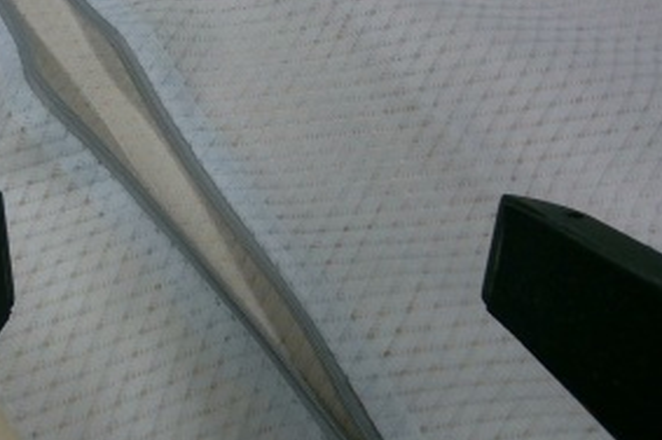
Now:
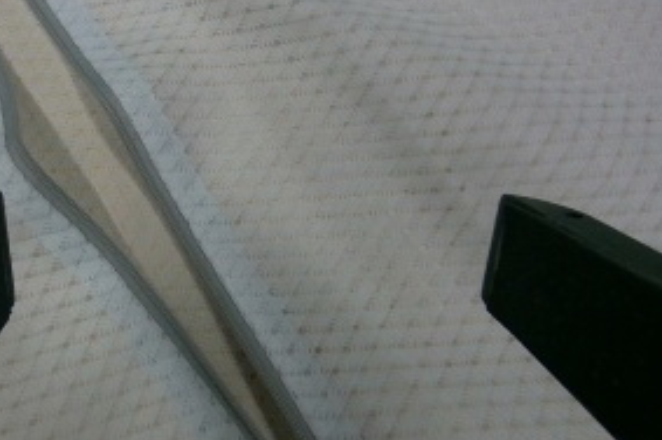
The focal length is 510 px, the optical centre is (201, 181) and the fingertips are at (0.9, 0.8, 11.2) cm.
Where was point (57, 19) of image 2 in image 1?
out of view
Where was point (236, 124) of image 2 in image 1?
[230, 60]
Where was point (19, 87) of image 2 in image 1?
[33, 36]
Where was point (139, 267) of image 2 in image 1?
[147, 187]
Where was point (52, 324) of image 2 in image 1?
[70, 237]
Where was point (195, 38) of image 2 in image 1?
out of view
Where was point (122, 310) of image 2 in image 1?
[133, 223]
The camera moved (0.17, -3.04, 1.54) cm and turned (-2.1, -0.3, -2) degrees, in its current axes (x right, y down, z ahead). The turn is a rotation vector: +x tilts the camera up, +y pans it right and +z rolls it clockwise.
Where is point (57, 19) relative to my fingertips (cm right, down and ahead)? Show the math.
In image 1: out of view, so can't triangulate
Depth ≈ 16.6 cm
Right of the camera = (x − centre x) × depth / focal length = (57 − 201) × 16.6 / 510 = -4.7 cm
Down from the camera = (y − centre y) × depth / focal length = (19 − 181) × 16.6 / 510 = -5.3 cm
Offset = (right, down, depth) − fingertips = (-4.7, -5.3, 16.6) − (0.9, 0.8, 11.2) = (-5.6, -6.1, 5.4) cm
Between the fingers? no
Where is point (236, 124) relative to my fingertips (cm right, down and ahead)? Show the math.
In image 1: (230, 60)
Lens distortion: small
Without the rotation = (230, 60) rotated by (2.1, 0.3, 2) degrees = (238, 41)
Disparity in y = 41 − 124 = -83 px
Pixels from centre = 41 − 181 = -140 px
Depth = (focal length × move down − pixels from centre × move ahead) / disparity = (510 × (-3.04) − (-140) × 1.54) / (-83) = (-1550.4 − (-215.6)) / (-83) = -1334.8 / (-83) = 16.1 cm
Right of the camera = (x − centre x) × depth / focal length = (236 − 201) × 16.1 / 510 = 1.1 cm
Down from the camera = (y − centre y) × depth / focal length = (124 − 181) × 16.1 / 510 = -1.8 cm
Offset = (right, down, depth) − fingertips = (1.1, -1.8, 16.1) − (0.9, 0.8, 11.2) = (0.2, -2.6, 4.9) cm
Between the fingers? no
